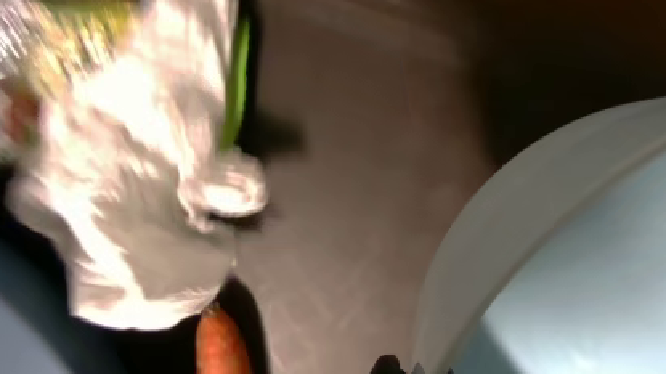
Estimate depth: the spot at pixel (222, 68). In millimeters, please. About 159 millimeters.
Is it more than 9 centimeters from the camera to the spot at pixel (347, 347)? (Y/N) Y
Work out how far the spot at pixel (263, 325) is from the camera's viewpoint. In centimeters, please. Approximately 19.2 centimeters.
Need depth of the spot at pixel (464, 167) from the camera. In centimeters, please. About 17.0 centimeters from the camera.
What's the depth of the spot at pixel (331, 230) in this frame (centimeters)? It's roughly 18.1 centimeters from the lens.
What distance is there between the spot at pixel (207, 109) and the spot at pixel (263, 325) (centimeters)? About 8.1 centimeters.
